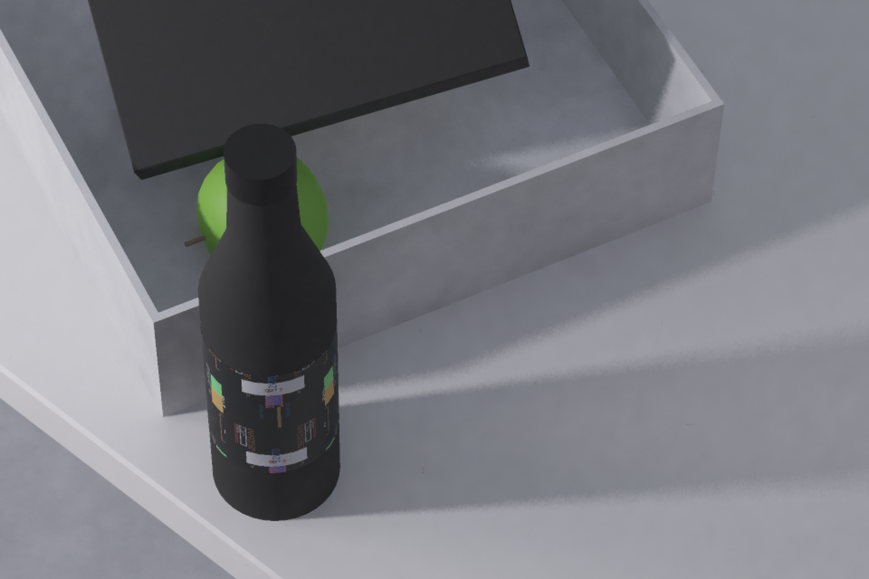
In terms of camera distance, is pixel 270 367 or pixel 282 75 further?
pixel 282 75

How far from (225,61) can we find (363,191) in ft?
0.354

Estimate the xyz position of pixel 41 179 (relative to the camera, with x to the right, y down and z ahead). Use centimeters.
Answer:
(-19.6, -5.5, 152.4)

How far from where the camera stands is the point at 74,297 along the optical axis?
1498mm

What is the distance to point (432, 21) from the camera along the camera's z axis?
1470 millimetres

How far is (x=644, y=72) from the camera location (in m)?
1.548

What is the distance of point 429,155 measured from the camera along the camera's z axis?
5.090 ft

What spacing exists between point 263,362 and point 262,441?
0.199 feet

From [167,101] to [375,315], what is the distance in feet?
0.471

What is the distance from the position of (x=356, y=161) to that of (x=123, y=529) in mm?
887

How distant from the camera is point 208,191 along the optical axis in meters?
1.466

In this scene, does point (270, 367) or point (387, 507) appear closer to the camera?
point (270, 367)

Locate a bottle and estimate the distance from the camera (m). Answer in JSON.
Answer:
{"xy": [269, 339], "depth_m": 1.309}

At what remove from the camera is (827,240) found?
1525 mm

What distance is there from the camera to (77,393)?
146.3 centimetres

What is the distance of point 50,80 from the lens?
157.9 centimetres

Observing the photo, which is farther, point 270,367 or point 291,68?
point 291,68

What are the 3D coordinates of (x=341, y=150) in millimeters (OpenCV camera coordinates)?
(-47, -70, 1553)
